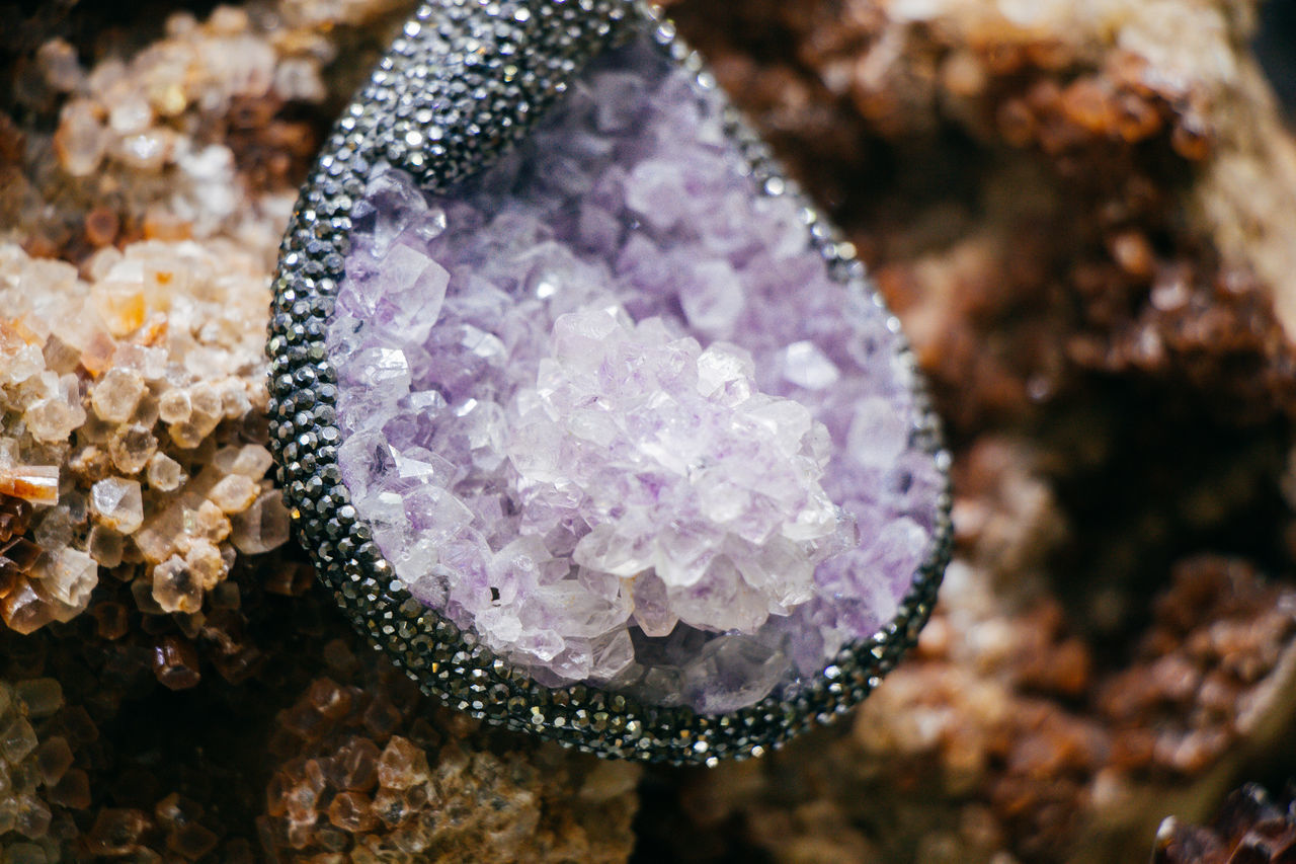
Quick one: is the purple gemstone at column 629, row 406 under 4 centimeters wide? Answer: yes
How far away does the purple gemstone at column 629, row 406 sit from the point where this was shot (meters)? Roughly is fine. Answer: 0.07 meters
